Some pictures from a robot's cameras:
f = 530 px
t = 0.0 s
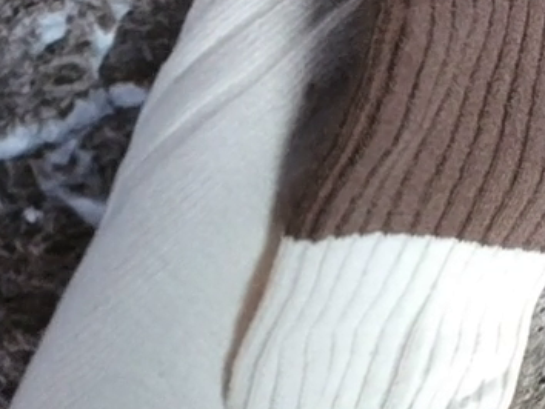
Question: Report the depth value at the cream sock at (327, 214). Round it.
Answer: ~8cm.

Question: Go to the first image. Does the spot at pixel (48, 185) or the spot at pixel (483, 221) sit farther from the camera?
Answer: The spot at pixel (483, 221).

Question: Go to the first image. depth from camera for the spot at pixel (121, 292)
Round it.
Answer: ~7cm.

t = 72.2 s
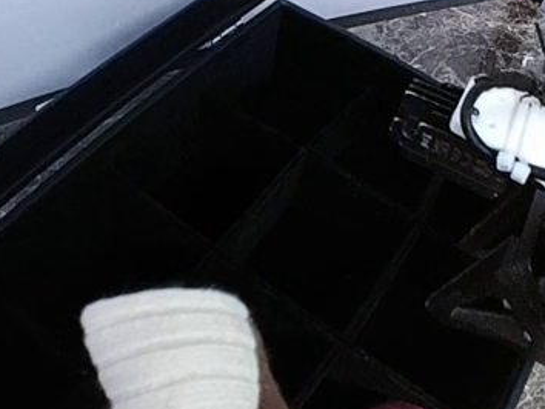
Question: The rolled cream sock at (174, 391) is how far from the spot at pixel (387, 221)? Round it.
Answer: ~23cm.

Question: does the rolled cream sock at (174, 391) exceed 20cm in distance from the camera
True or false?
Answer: False.

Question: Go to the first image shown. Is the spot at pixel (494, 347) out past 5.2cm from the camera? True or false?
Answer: True.

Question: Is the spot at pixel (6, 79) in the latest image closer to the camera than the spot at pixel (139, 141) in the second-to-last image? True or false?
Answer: False.

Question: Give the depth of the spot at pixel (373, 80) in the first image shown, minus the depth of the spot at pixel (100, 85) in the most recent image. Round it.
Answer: -23cm.

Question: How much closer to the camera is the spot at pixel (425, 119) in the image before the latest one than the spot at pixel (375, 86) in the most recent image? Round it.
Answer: 26cm.

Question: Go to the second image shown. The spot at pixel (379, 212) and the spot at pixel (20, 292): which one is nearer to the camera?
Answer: The spot at pixel (20, 292).

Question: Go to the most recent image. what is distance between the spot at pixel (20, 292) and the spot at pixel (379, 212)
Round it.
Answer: ~20cm.

